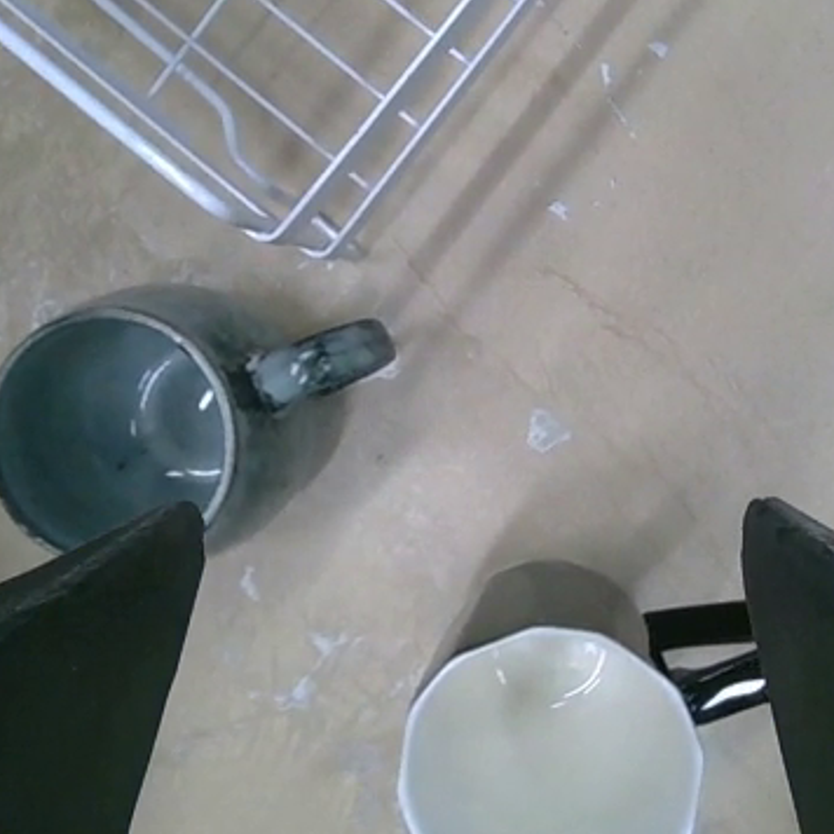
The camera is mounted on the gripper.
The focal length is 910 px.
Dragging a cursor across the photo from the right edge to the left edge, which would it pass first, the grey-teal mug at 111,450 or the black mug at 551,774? The black mug.
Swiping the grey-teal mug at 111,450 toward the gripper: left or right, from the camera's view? Right.
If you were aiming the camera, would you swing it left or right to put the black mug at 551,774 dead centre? Right.
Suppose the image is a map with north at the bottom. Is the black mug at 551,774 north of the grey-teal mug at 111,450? Yes.
